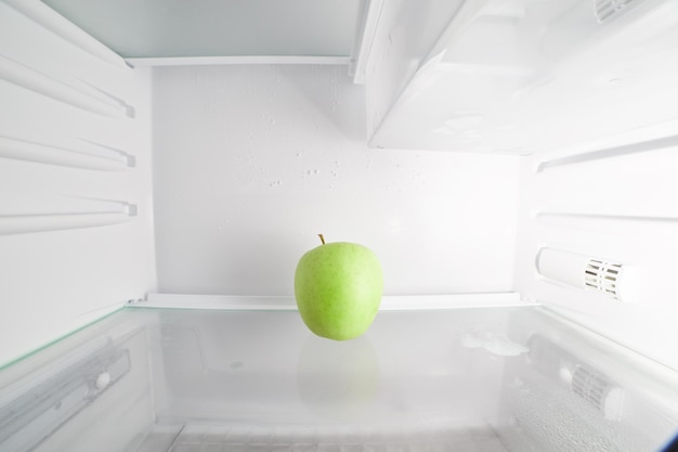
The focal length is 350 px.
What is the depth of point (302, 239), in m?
0.40
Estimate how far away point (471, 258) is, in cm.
41.0
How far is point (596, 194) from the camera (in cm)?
31.6
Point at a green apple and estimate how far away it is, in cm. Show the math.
Position in the image: (338, 289)
Opposite edges: (335, 339), (341, 242)
Apparent size = √((341 - 335)² + (339 - 242)²) = 97 px
True size ≈ 8.3 cm
Distance from the camera = focal length × true size / apparent size = 350 × 8.3 / 97 = 29.9 cm
